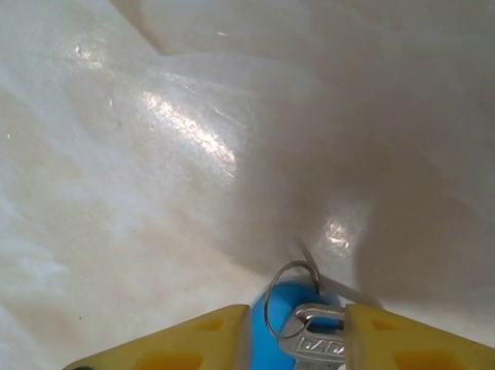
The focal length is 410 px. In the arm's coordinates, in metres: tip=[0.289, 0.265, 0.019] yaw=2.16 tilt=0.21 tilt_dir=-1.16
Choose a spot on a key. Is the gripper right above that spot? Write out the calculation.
Key: at (318, 347)
Where the gripper would land: (304, 301)
Gap right in the picture ≈ 0.004 m
Gap up in the picture ≈ -0.014 m
Picture right, in the arm's axes = (cos(yaw), sin(yaw)) = (cos(2.16), sin(2.16)) = (-0.556, 0.831)
Picture up, in the arm's axes = (-sin(yaw), cos(yaw)) = (-0.831, -0.556)
Move = gap right * picture right + gap up * picture up = 0.004 * (-0.556, 0.831) + (-0.014) * (-0.831, -0.556) = (0.009, 0.011) m
New position = tip + move = (0.289, 0.265) + (0.009, 0.011) = (0.298, 0.276) m
Distance to move = sqrt(0.009^2 + 0.011^2) = 0.014 m
Lined up (within 0.02 m)? 0.014 < 0.02, so yes
